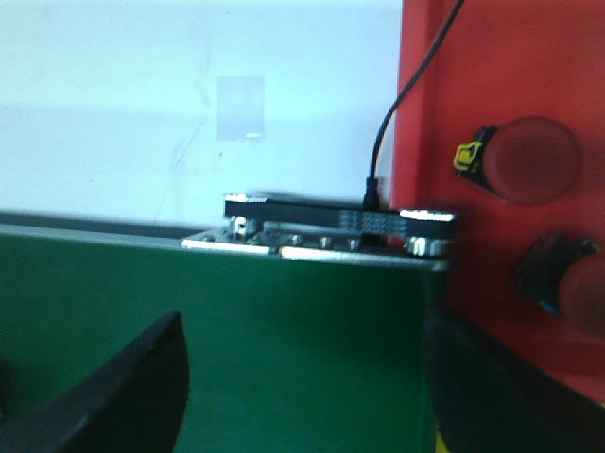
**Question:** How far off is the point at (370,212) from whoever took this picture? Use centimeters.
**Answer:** approximately 21.9cm

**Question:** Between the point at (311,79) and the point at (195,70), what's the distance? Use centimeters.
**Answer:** approximately 7.3cm

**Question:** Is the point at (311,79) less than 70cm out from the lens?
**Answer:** yes

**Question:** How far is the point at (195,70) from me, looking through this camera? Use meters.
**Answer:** approximately 0.291m

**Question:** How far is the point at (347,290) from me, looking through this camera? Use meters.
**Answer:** approximately 0.215m

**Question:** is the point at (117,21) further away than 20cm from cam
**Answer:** yes

